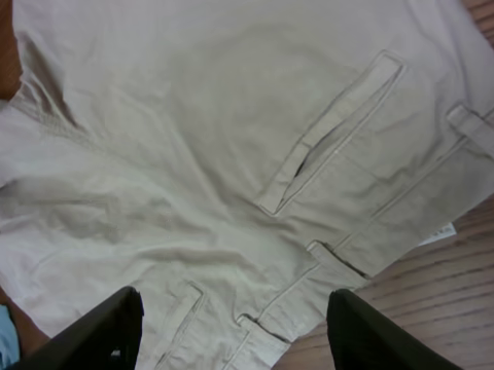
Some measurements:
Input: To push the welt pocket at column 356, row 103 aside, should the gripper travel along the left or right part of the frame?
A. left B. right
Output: B. right
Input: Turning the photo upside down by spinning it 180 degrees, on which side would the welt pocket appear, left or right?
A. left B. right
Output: A. left
